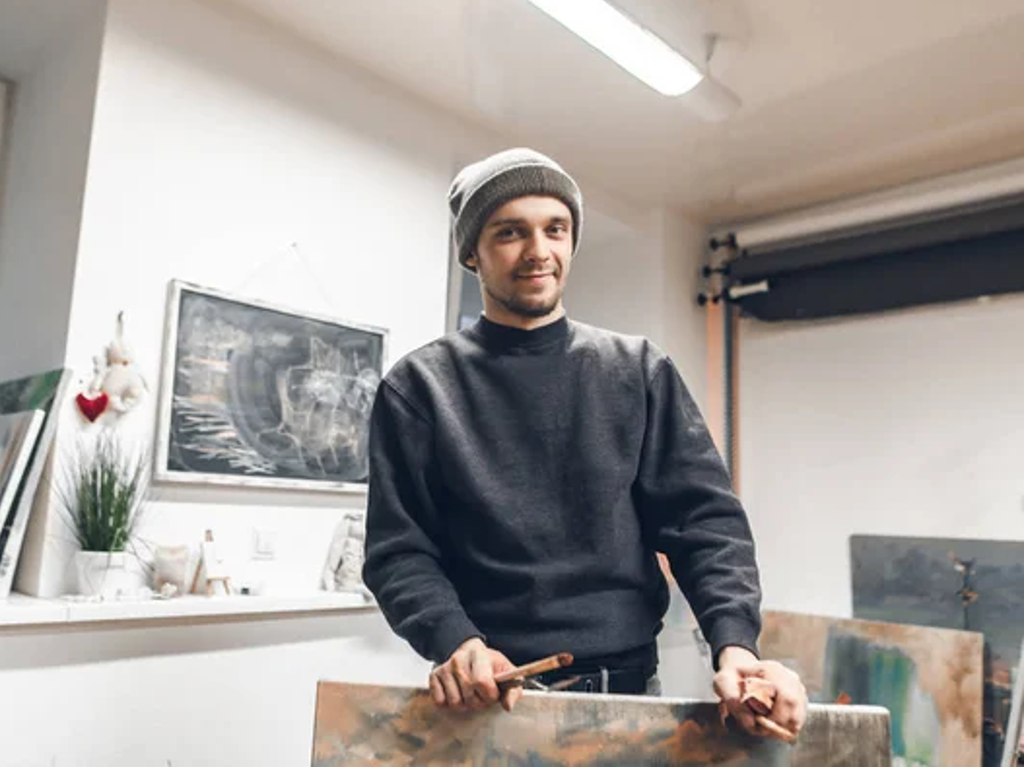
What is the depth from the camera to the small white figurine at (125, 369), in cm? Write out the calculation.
Edge pixels: (116, 317), (141, 401)
Real size parallel to the image plane: about 19.0 cm
Apparent size = sqrt((141 - 116)^2 + (401 - 317)^2) = 88 px
Focal length: about 800 px
Distance = focal length * real size / apparent size = 800 * 19.0 / 88 = 172.7 cm
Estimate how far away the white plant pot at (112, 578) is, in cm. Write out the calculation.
Edge pixels: (74, 575), (140, 575)
Real size parallel to the image plane: about 13.1 cm
Apparent size = 140 - 74 = 66 px
Distance = focal length * real size / apparent size = 800 * 13.1 / 66 = 158.8 cm
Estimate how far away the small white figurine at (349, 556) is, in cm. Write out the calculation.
Edge pixels: (361, 511), (369, 600)
Real size parallel to the image plane: about 22.4 cm
Apparent size = sqrt((369 - 361)^2 + (600 - 511)^2) = 89 px
Distance = focal length * real size / apparent size = 800 * 22.4 / 89 = 201.3 cm
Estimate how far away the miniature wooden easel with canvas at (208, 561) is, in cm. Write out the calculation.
Edge pixels: (210, 528), (210, 595)
Real size parallel to the image plane: about 14.7 cm
Apparent size = 595 - 528 = 67 px
Distance = focal length * real size / apparent size = 800 * 14.7 / 67 = 175.5 cm
